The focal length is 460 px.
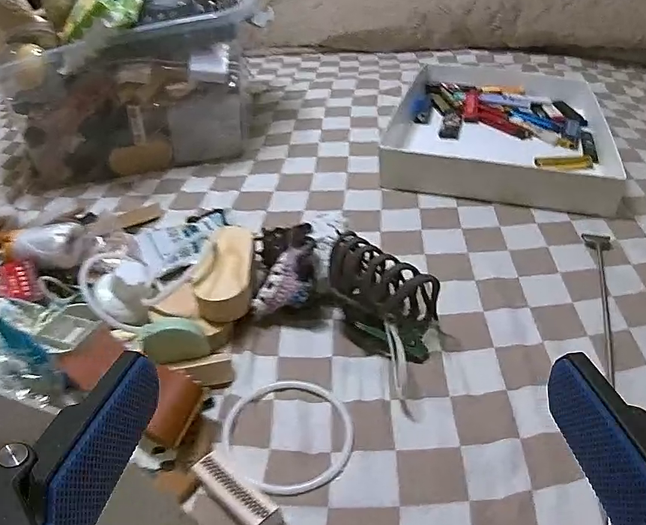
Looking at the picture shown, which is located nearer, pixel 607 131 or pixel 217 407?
pixel 217 407

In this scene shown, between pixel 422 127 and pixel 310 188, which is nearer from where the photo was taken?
pixel 310 188

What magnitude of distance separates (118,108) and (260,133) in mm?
203

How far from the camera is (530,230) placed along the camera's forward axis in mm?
420

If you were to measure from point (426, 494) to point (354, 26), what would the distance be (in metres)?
0.886

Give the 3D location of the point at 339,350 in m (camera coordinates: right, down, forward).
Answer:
(0.012, 0.063, 0.329)

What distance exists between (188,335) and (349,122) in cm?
42.8

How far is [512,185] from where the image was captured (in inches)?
17.29

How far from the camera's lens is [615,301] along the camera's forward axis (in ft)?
1.080

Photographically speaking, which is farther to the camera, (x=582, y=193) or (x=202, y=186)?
(x=202, y=186)

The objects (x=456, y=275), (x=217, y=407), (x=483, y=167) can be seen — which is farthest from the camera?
(x=483, y=167)

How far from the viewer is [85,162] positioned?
1.889 feet

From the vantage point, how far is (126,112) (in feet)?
1.747

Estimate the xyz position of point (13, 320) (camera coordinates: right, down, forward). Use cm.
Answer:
(-24.5, 5.1, 30.5)

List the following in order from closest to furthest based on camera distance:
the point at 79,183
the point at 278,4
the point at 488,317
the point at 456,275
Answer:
the point at 488,317
the point at 456,275
the point at 79,183
the point at 278,4

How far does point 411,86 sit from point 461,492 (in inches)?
21.21

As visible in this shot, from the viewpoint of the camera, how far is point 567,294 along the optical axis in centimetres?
34.5

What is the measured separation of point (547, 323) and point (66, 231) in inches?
16.19

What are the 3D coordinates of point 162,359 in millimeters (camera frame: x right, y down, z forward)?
(-111, 69, 305)

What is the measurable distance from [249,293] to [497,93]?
527 mm

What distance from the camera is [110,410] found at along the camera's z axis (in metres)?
0.088

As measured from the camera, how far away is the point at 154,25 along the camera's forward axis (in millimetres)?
445

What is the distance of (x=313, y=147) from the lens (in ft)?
1.919
